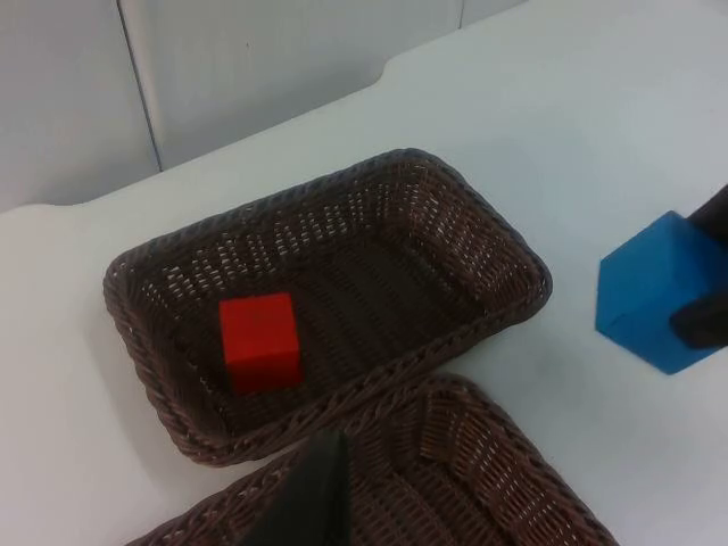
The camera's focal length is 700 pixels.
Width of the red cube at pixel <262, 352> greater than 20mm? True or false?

true

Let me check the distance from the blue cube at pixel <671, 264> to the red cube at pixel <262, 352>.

25.9cm

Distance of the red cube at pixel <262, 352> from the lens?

46.4cm

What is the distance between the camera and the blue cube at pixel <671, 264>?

32.0cm

